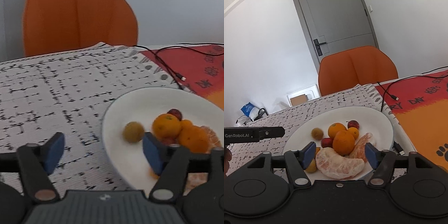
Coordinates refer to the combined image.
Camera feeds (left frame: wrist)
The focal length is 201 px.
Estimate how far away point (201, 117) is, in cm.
28.9
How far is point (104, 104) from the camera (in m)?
0.320
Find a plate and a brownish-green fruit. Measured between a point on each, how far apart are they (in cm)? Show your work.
Plate: at (125, 103), depth ≈ 27.5 cm
Brownish-green fruit: at (133, 132), depth ≈ 24.2 cm
Difference across the image ≈ 3.4 cm
Depth difference = 27.5 − 24.2 = 3.3 cm
Total distance = √(difference across the image² + depth difference²) = √(3.4² + 3.3²) = 4.7 cm
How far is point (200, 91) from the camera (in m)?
0.403
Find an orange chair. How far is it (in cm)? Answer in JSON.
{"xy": [79, 17], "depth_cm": 73.2}
